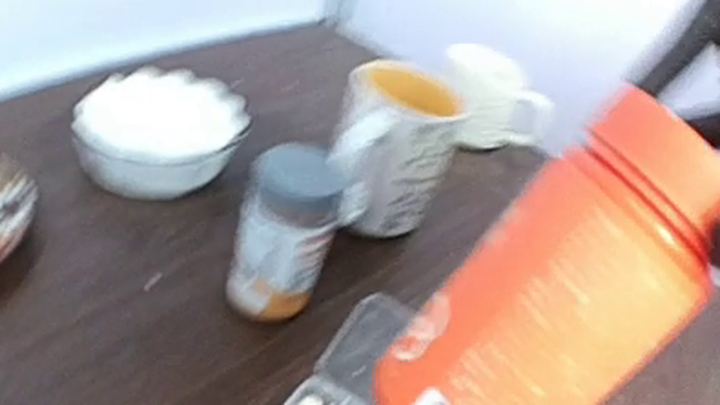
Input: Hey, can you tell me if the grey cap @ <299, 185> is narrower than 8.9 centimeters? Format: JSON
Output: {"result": true}
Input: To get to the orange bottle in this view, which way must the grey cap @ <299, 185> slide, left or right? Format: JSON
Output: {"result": "right"}
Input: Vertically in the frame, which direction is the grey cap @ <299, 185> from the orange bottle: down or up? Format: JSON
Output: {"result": "up"}
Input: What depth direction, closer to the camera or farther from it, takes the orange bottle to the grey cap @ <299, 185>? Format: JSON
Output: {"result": "farther"}
